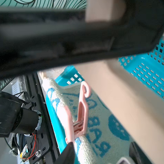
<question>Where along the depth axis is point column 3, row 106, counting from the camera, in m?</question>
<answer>0.285 m or so.</answer>
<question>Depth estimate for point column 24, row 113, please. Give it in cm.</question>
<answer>Its depth is about 33.6 cm.</answer>
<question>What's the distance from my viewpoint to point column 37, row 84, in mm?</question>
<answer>470 mm, roughly.</answer>
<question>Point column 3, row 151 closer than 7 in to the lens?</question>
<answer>Nope</answer>
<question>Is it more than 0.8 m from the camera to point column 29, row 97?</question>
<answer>Nope</answer>
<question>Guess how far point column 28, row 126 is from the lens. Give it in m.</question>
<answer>0.339 m.</answer>
